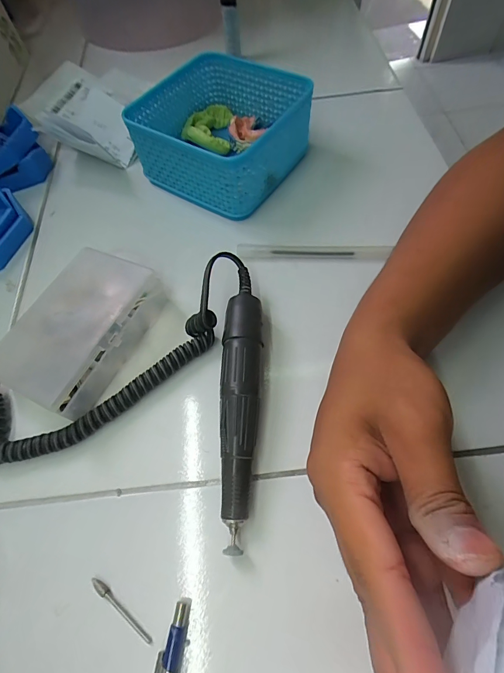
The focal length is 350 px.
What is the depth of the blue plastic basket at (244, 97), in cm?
33.5
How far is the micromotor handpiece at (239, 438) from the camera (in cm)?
22.8
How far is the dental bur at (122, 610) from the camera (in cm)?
19.3
